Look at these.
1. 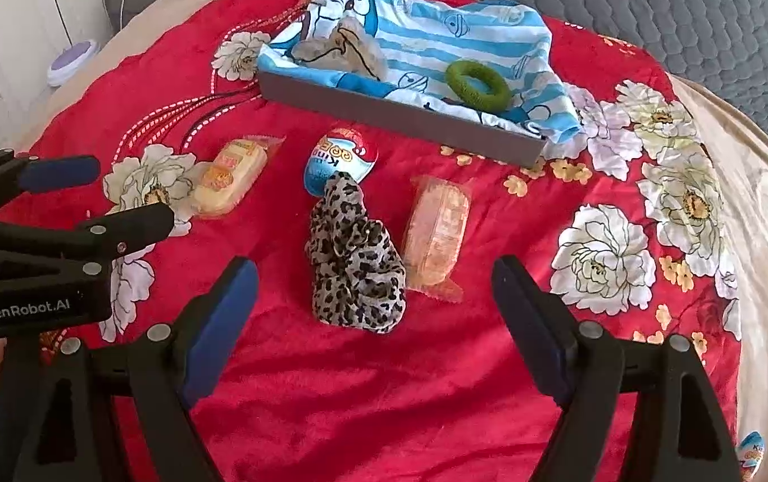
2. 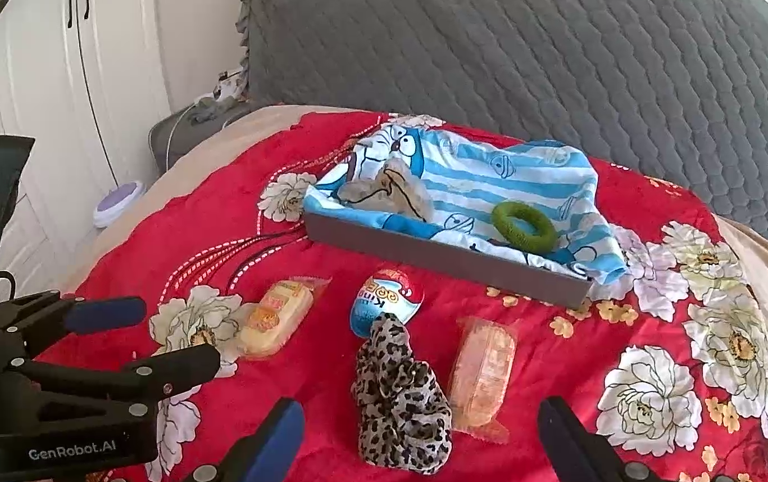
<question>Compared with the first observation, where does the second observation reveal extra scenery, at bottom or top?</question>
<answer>top</answer>
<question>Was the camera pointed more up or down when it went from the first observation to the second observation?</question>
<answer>up</answer>
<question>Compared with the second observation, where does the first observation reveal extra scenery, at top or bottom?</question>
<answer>bottom</answer>
